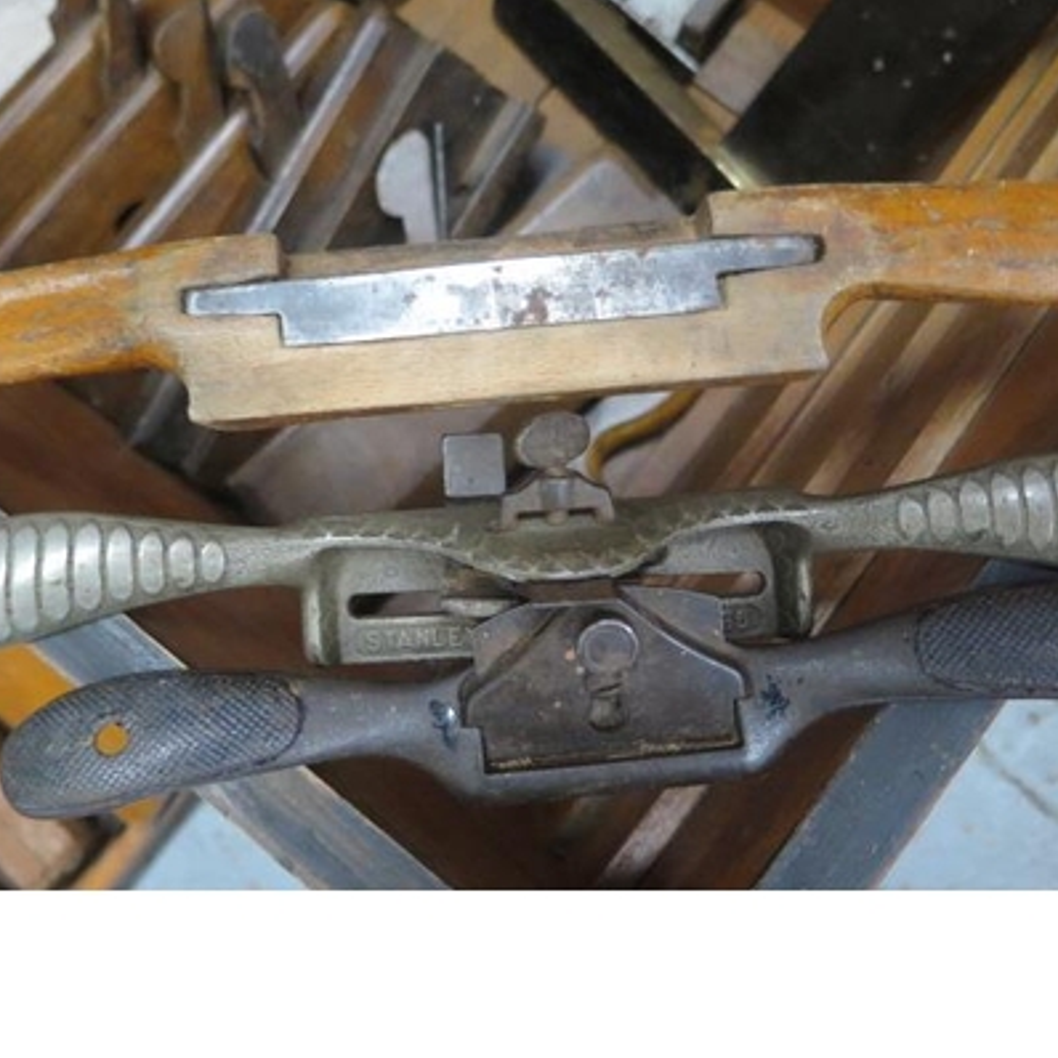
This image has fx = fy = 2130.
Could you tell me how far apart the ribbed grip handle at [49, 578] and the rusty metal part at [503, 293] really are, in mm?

107 mm

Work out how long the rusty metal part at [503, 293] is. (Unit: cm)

12.6 cm

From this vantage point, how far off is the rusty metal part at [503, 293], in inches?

16.9 in

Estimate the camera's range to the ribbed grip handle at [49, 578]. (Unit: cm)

42.4 cm

